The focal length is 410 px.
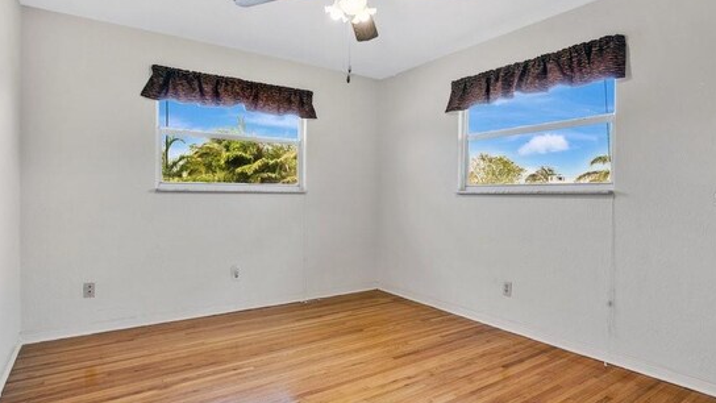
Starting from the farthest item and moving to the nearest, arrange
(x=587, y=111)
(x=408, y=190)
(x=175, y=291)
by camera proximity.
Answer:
(x=408, y=190)
(x=175, y=291)
(x=587, y=111)

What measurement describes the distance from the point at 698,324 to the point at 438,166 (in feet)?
7.67

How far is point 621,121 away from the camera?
2.63 metres

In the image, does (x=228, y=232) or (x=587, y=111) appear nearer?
(x=587, y=111)

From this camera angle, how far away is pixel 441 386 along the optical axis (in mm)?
2356

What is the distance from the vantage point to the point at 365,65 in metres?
4.23

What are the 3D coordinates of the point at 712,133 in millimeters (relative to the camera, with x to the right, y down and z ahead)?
(1992, -381, 2224)

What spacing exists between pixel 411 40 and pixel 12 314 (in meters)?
3.53

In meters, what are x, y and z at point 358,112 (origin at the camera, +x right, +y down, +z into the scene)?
(0.01, -1.01, 4.64)

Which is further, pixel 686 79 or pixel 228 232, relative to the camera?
pixel 228 232

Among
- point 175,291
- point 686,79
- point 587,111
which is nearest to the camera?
point 686,79

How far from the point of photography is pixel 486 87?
3460 millimetres

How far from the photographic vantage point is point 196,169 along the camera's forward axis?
3747 mm

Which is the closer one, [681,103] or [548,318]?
[681,103]

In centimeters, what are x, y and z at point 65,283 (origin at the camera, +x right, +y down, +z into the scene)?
(-220, 62, 316)

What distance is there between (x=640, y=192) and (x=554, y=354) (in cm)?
123

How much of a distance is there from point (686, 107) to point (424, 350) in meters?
2.25

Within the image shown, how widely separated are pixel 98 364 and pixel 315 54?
303 cm

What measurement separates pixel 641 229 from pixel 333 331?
2.31 metres

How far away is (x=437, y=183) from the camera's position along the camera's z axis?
4.04 m

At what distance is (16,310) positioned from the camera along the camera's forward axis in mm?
2898

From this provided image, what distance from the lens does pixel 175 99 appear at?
3.54 m

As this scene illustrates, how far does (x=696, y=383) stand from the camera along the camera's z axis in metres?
2.28
